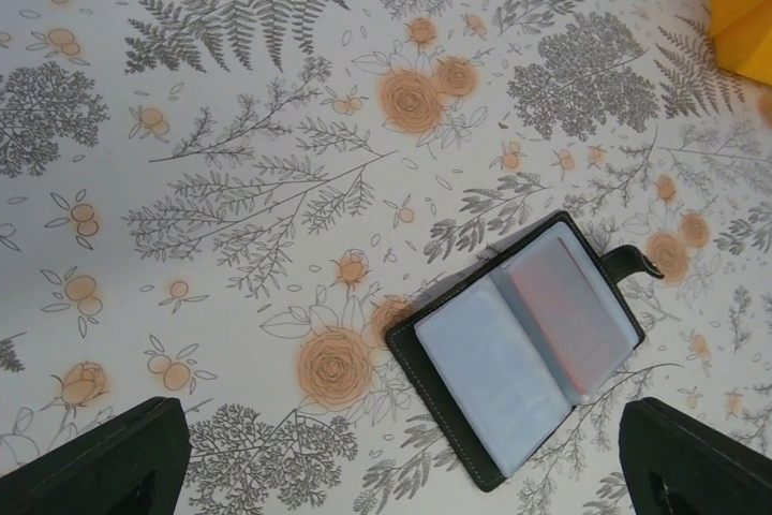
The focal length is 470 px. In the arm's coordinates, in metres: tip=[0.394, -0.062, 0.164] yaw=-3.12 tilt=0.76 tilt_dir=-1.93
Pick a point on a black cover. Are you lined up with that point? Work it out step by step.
Black cover: pixel (623, 262)
Going straight down, the gripper lands at: (307, 398)
Gap right in the picture: about 0.207 m
Gap up in the picture: about 0.084 m
Picture right, in the arm's axes = (cos(yaw), sin(yaw)) = (cos(-3.12), sin(-3.12)) = (-1.000, -0.022)
Picture up, in the arm's axes = (-sin(yaw), cos(yaw)) = (0.022, -1.000)
Move = gap right * picture right + gap up * picture up = 0.207 * (-1.000, -0.022) + 0.084 * (0.022, -1.000) = (-0.205, -0.089) m
Goal = tip + move = (0.394, -0.062) + (-0.205, -0.089) = (0.189, -0.151) m
Distance to move = sqrt((-0.205)^2 + (-0.089)^2) = 0.223 m
Lined up (within 0.02 m)? 0.223 >= 0.02, so no
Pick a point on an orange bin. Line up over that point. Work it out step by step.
Orange bin: pixel (768, 42)
Going straight down, the gripper lands at: (307, 398)
Gap right in the picture: about 0.347 m
Gap up in the picture: about 0.264 m
Picture right, in the arm's axes = (cos(yaw), sin(yaw)) = (cos(-3.12), sin(-3.12)) = (-1.000, -0.022)
Picture up, in the arm's axes = (-sin(yaw), cos(yaw)) = (0.022, -1.000)
Move = gap right * picture right + gap up * picture up = 0.347 * (-1.000, -0.022) + 0.264 * (0.022, -1.000) = (-0.341, -0.272) m
Goal = tip + move = (0.394, -0.062) + (-0.341, -0.272) = (0.053, -0.334) m
Distance to move = sqrt((-0.341)^2 + (-0.272)^2) = 0.436 m
Lined up before moving (within 0.02 m)? 0.436 >= 0.02, so no
